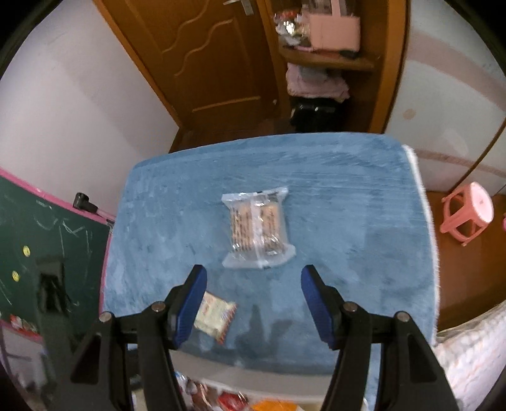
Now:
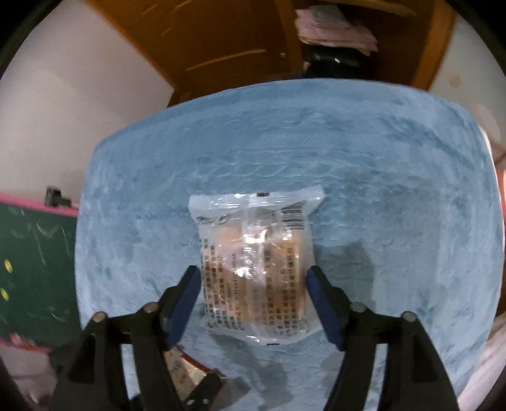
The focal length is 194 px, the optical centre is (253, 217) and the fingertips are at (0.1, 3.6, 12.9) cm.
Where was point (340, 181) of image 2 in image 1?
[297, 187]
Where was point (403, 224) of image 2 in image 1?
[333, 205]
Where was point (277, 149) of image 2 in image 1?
[266, 173]
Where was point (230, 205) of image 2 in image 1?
[245, 194]
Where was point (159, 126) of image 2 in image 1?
[194, 157]
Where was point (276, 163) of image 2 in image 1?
[266, 180]
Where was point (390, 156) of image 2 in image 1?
[325, 173]
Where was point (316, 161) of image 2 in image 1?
[286, 178]
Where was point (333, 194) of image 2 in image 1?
[293, 193]
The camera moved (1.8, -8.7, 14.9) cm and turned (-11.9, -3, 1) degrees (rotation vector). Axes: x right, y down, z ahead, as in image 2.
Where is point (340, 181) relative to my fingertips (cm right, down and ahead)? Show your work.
Match in image 1: (297, 187)
Lens distortion: small
Corrected for the turn = (297, 187) rotated by (11.9, 3, -1) degrees = (310, 142)
Shift in y = 142 - 181 = -39 px
Pixels from centre = 142 - 217 = -75 px
Depth = (focal length * move down - pixels from centre * move ahead) / shift = (194 * (-8.7) - (-75) * 14.9) / (-39) = (-1687.8 - (-1117.5)) / (-39) = -570.3 / (-39) = 14.6 cm
Right of the camera ≈ 7.2 cm
Down from the camera ≈ -3.0 cm
From the fingertips = (right, down, depth) - fingertips = (7.2, -3.0, 14.6) - (0.1, 3.6, 12.9) = (7.1, -6.6, 1.7) cm
If I closed now, would that point be between the fingertips? no
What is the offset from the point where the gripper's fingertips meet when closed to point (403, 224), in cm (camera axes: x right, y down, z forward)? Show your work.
Match in image 1: (333, 205)
Lens distortion: too large to triangulate
Estimated depth ≈ 12.3 cm
Right of the camera ≈ 12.3 cm
Down from the camera ≈ 0.6 cm
From the fingertips = (right, down, depth) - fingertips = (12.3, 0.6, 12.3) - (0.1, 3.6, 12.9) = (12.2, -3.0, -0.6) cm
If I closed now, would that point be between the fingertips? no
